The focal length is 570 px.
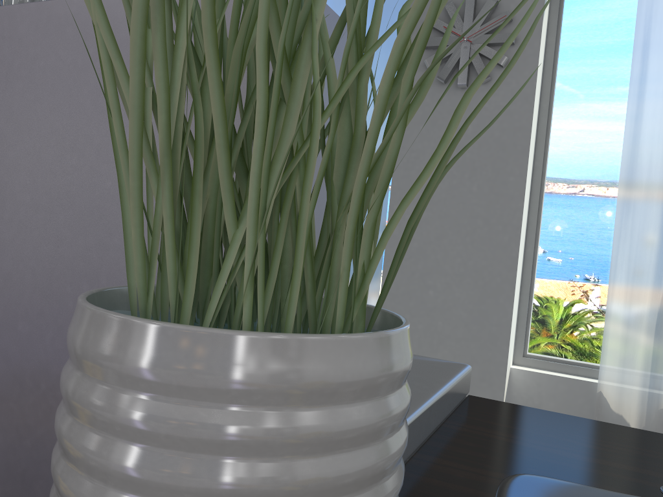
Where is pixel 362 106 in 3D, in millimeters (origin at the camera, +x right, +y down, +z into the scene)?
(12, -55, 221)

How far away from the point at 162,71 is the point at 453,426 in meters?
0.82

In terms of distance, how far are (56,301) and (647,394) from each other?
3051 mm

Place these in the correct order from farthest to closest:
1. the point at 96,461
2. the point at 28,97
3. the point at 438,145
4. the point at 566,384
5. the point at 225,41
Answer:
the point at 566,384
the point at 28,97
the point at 225,41
the point at 438,145
the point at 96,461

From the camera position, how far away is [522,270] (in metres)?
3.27

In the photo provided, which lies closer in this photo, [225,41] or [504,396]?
[225,41]

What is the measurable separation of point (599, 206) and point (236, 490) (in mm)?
3339

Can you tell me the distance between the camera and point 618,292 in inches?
116

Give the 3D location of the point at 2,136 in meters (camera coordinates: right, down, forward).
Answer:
(-0.27, -0.09, 0.48)

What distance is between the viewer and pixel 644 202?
2882mm

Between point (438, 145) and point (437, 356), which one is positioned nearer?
point (438, 145)

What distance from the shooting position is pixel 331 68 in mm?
251

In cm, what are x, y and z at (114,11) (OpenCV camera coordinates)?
(-16, -18, 43)

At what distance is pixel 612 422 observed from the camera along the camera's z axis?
9.58 ft

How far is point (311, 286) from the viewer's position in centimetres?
22

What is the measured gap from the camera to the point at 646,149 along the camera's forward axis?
114 inches

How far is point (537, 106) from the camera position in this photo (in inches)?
126

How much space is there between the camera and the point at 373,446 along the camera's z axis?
0.21 meters

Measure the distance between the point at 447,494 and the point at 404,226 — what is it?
8.89 feet

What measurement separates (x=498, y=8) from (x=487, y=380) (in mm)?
2023

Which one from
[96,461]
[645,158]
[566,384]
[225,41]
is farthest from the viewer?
[566,384]

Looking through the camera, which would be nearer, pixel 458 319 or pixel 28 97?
pixel 28 97

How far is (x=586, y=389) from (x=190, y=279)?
3243 millimetres
